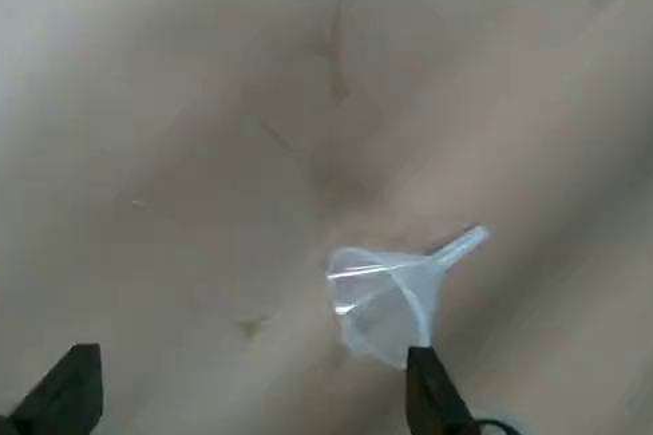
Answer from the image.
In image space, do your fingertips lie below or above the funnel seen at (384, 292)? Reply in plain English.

The fingertips appear below the funnel seen at (384, 292) in the image.

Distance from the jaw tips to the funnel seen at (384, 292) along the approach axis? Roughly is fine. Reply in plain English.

Measured along the approach axis, the fingertips are short of the funnel seen at (384, 292) by 24 centimeters.

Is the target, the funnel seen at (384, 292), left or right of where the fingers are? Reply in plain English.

From the hand's current position, the funnel seen at (384, 292) is to the right.

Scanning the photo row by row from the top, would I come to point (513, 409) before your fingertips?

No.

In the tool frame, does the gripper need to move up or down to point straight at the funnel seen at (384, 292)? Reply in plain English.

In the gripper's frame, the vertical direction toward the funnel seen at (384, 292) is down.

